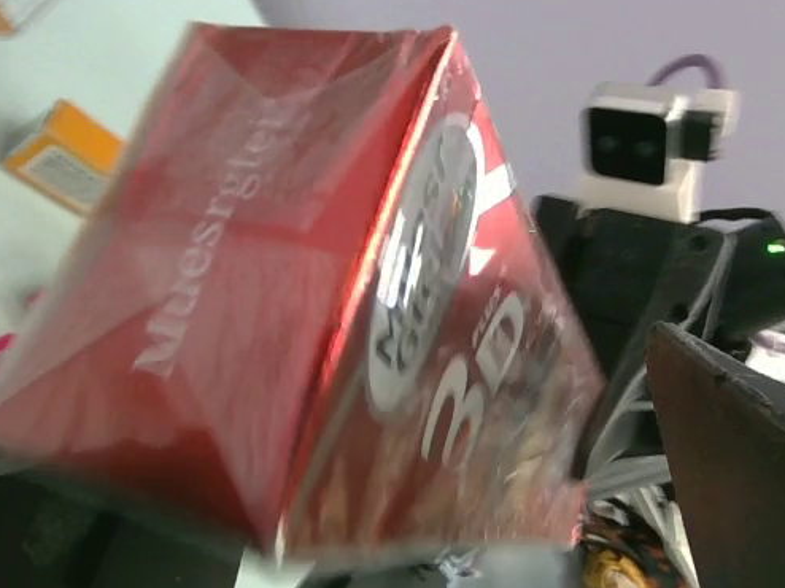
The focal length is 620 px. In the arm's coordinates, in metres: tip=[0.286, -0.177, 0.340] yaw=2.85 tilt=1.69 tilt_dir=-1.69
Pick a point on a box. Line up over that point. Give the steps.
Box: pixel (69, 156)
Where the gripper would land: (463, 337)
Offset right in the picture ≈ -0.069 m
Offset up in the picture ≈ 0.269 m
Picture right, in the arm's axes = (cos(yaw), sin(yaw)) = (cos(2.85), sin(2.85)) = (-0.958, 0.287)
Picture up, in the arm's axes = (-sin(yaw), cos(yaw)) = (-0.287, -0.958)
Move = offset right * picture right + offset up * picture up = -0.069 * (-0.958, 0.287) + 0.269 * (-0.287, -0.958) = (-0.011, -0.278) m
Target = tip + move = (0.286, -0.177) + (-0.011, -0.278) = (0.275, -0.455) m
Length of the move = sqrt((-0.011)^2 + (-0.278)^2) = 0.278 m
Lined up to begin with (within 0.02 m)? 0.278 >= 0.02, so no
